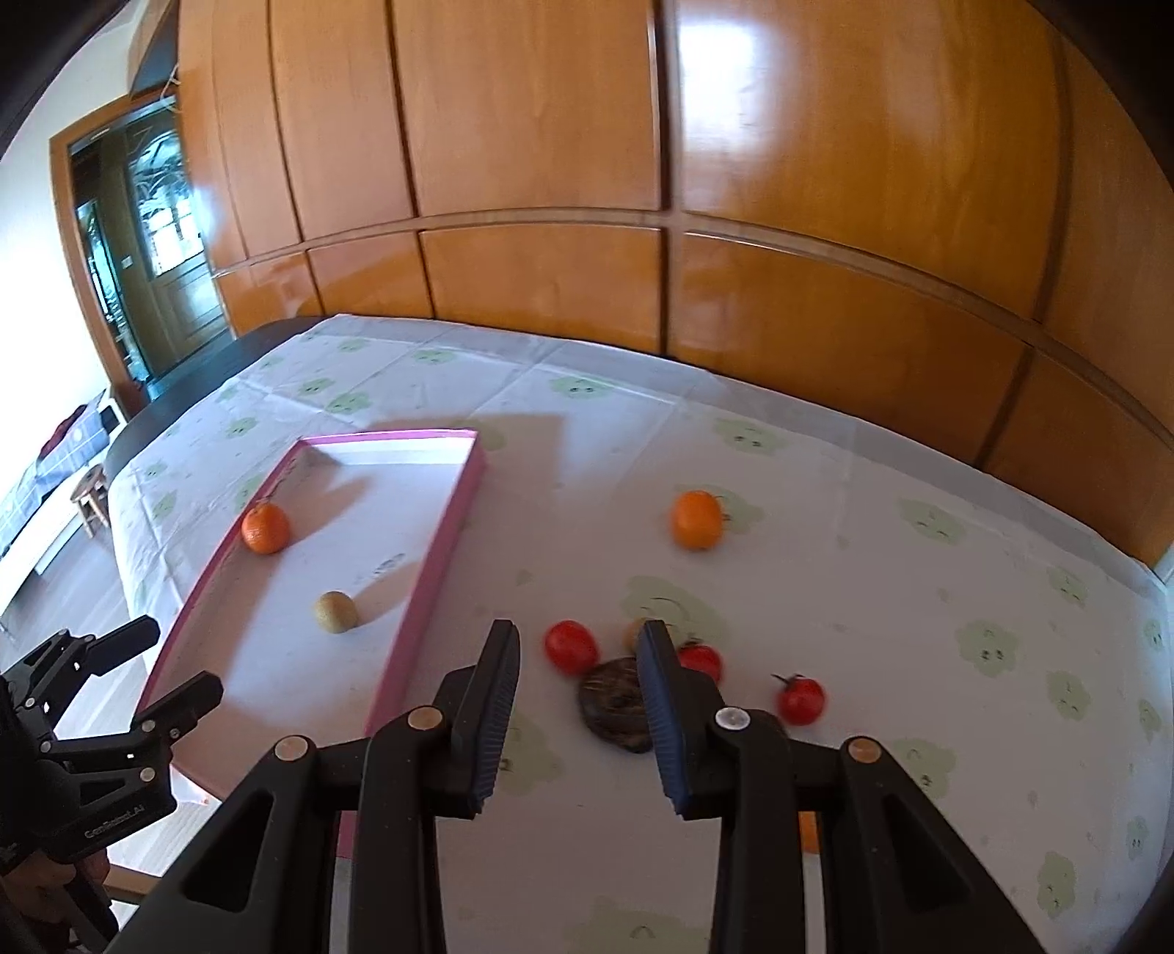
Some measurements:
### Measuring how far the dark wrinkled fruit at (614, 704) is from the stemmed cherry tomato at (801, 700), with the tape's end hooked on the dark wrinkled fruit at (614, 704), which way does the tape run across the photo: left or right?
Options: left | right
right

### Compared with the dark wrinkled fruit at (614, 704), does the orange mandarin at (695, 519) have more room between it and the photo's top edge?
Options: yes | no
no

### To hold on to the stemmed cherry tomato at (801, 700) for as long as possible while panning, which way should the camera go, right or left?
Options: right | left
right

